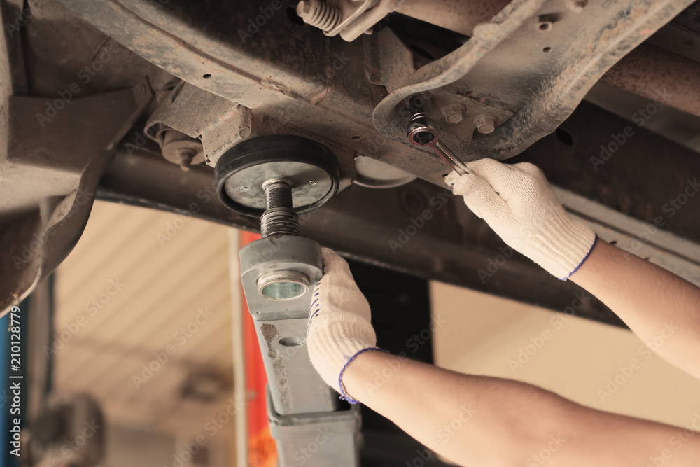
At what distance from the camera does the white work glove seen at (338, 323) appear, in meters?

around 0.850 meters

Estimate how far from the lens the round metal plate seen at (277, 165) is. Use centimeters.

around 84.9 centimeters

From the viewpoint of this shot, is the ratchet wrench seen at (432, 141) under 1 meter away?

yes

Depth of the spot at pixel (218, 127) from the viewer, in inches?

around 34.2 inches

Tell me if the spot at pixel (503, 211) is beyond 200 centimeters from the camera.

no

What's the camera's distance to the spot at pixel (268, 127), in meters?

around 0.849 meters

